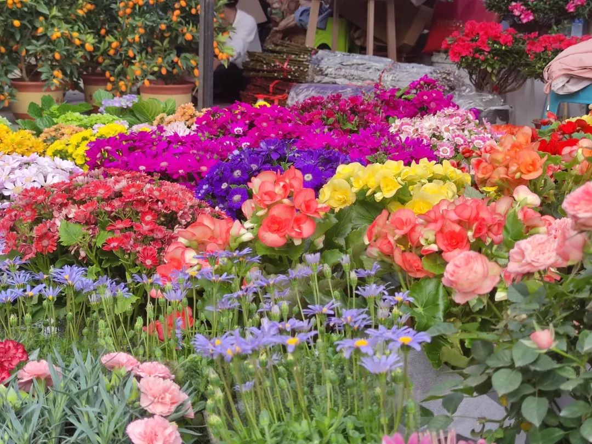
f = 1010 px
In reality, the potted flowering plant at <488, 56> is 0.37 m wide.
Physically, the terracotta flower pot at <31, 96> is about 0.24 m in length.
